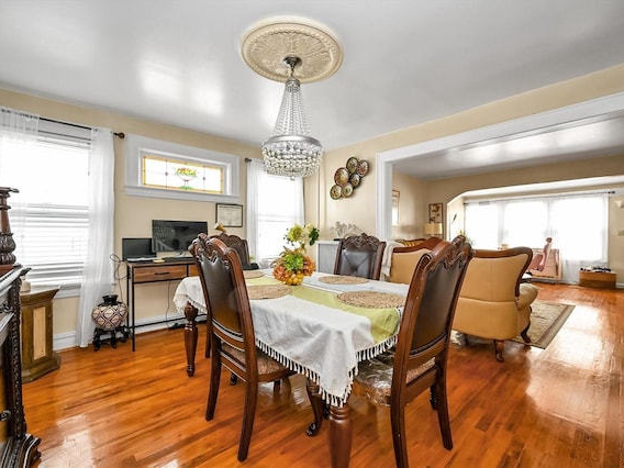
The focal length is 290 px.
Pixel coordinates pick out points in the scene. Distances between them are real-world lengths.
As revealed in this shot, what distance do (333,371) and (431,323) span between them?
54 centimetres

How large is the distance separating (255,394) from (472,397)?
5.16 ft

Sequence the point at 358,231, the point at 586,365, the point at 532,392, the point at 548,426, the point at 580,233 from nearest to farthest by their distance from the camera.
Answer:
the point at 548,426 → the point at 532,392 → the point at 586,365 → the point at 358,231 → the point at 580,233

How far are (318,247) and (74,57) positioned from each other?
135 inches

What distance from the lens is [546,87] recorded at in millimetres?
2611

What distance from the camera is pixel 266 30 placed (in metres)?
1.76

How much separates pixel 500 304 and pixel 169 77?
11.4 ft

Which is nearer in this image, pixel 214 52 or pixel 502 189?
pixel 214 52

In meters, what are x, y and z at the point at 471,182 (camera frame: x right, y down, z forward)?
(3.74, -1.20, 6.77)

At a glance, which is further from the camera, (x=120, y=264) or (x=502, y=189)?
(x=502, y=189)

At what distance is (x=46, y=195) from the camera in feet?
9.31

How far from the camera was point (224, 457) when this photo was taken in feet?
4.86

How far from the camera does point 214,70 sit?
7.71 ft

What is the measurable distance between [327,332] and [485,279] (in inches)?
82.5

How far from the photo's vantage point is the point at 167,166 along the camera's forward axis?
12.1 feet

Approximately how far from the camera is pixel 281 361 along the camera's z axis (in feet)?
4.77

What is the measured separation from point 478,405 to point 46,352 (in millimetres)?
3369

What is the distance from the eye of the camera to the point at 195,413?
6.05 ft

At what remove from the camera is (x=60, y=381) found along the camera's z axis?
7.36ft

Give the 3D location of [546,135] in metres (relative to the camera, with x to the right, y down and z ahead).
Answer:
(3.29, -1.38, 4.06)

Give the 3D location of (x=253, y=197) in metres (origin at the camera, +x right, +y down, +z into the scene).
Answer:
(-0.87, -0.54, 4.27)

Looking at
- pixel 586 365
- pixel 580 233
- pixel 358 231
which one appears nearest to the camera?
pixel 586 365

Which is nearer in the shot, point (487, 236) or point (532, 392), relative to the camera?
point (532, 392)
